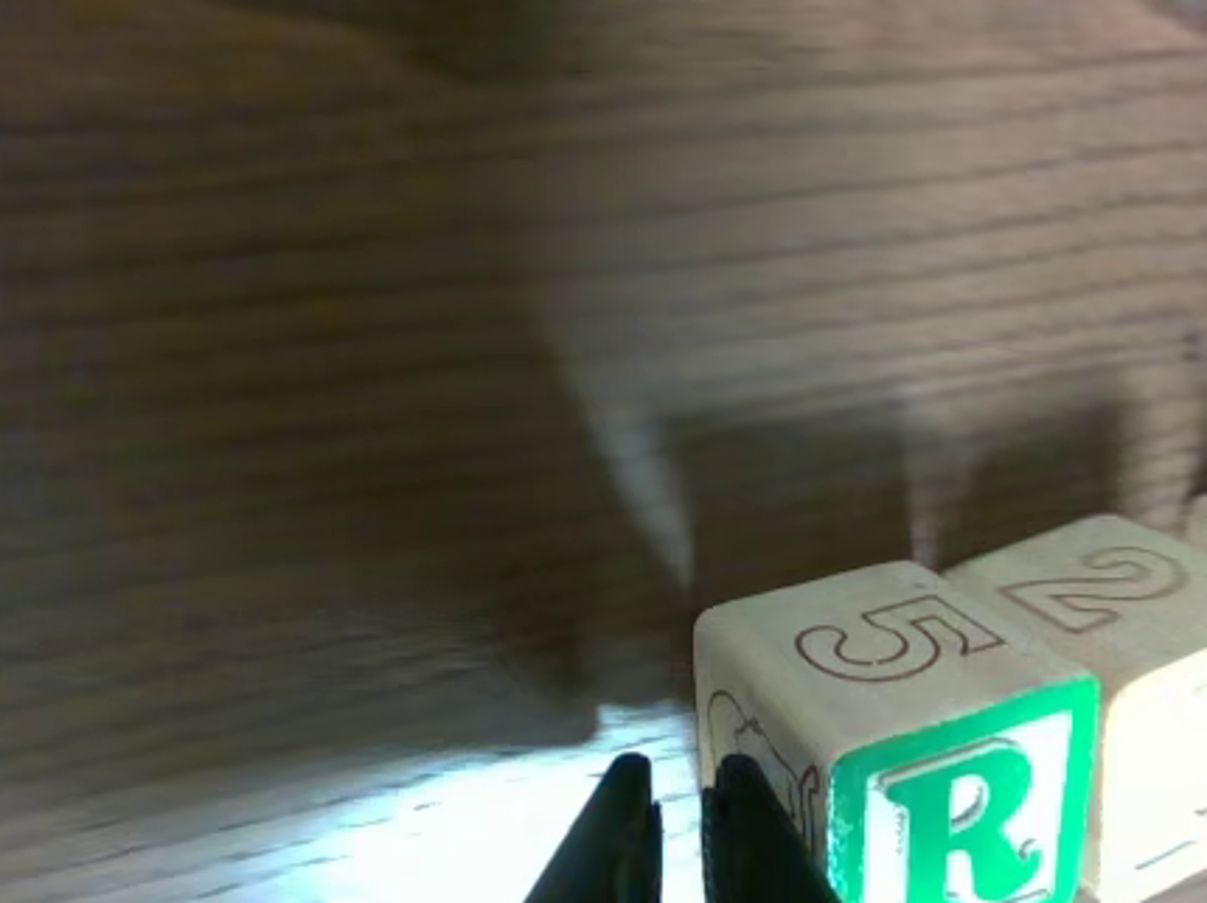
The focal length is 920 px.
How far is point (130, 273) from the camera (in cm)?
7.3
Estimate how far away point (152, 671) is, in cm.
8.3
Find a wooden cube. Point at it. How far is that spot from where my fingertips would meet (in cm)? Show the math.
Where the fingertips would meet: at (666, 808), depth ≈ 9.5 cm
Wooden cube: at (908, 713), depth ≈ 8.2 cm
Ahead = object depth − fingertip depth = 8.2 − 9.5 = -1.3 cm
Right of the fingertips ≈ 2.2 cm
Down from the fingertips ≈ -1.3 cm
Distance = √(ahead² + right² + down²) = √((-1.3)² + 2.2² + (-1.3)²) = 2.9 cm
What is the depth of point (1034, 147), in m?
0.101
